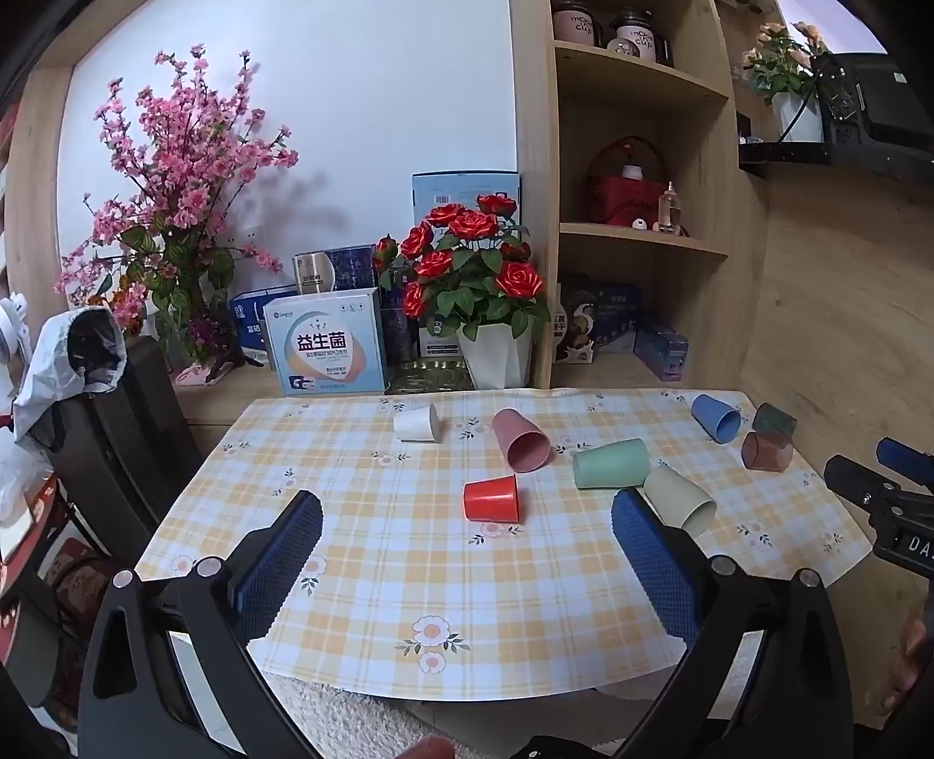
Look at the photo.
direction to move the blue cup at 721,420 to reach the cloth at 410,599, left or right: left
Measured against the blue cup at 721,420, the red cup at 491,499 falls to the left in the image.
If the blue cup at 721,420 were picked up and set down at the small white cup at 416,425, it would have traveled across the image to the left.
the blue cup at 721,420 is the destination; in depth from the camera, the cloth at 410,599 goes farther
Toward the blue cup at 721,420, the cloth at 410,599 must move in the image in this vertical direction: up.
